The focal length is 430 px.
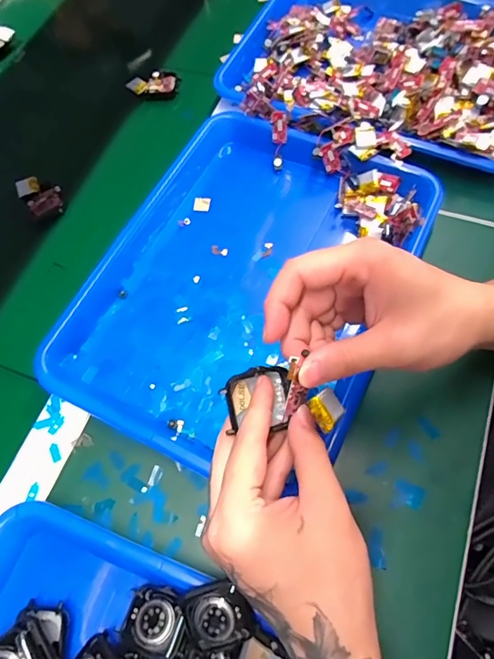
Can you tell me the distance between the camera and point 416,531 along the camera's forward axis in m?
0.311

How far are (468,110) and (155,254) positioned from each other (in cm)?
33.8

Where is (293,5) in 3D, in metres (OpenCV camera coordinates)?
(0.058, -0.404, 0.542)

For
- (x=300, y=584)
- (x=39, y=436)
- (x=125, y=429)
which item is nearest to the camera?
(x=300, y=584)

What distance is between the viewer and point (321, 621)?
0.193 metres

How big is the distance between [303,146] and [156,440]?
0.317 m

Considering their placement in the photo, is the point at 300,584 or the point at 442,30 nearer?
the point at 300,584

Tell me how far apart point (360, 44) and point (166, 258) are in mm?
357

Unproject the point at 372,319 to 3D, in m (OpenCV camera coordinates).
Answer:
(0.070, -0.005, 0.243)

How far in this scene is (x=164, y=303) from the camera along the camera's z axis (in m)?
0.391

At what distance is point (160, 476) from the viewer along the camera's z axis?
337mm

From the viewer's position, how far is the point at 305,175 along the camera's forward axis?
445 millimetres

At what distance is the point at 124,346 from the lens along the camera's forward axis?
37.7 centimetres

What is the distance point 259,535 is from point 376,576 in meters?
0.151

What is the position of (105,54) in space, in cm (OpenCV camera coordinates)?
(-38.5, -75.1, 118.5)

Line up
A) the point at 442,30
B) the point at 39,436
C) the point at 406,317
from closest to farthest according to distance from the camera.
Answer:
the point at 406,317, the point at 39,436, the point at 442,30

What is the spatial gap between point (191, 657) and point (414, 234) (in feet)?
1.182

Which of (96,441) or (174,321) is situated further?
(174,321)

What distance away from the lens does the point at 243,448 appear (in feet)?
0.732

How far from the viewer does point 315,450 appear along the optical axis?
23.5cm

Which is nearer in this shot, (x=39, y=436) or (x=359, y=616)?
(x=359, y=616)

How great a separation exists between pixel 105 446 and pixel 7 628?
128mm

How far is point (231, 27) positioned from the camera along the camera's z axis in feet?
4.501
